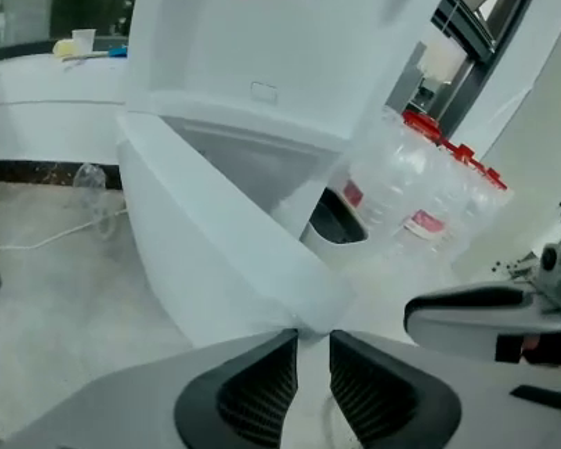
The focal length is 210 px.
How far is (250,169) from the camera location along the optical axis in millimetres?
380

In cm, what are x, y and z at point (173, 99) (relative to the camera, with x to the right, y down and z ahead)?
(-11.6, -13.1, 19.7)

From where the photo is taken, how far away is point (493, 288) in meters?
0.11

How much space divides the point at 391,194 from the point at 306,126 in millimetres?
395

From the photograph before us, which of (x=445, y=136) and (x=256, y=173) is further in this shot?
(x=445, y=136)

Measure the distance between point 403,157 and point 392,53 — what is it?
1.140ft

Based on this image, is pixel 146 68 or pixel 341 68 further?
pixel 341 68

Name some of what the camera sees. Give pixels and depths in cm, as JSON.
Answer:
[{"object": "waste bin", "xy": [335, 223], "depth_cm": 62.0}]

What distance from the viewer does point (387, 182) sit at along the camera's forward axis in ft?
1.70

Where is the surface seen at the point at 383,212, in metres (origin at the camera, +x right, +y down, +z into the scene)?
(0.300, -0.036, 0.566)

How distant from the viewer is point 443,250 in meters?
0.76

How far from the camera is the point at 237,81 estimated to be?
8.56 inches

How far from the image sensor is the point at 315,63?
21.2cm

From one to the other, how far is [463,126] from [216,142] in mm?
1348

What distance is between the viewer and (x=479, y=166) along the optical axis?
0.60m

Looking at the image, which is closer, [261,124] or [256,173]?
[261,124]

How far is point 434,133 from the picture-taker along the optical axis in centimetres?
41.3

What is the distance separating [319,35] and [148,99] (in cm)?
19.8
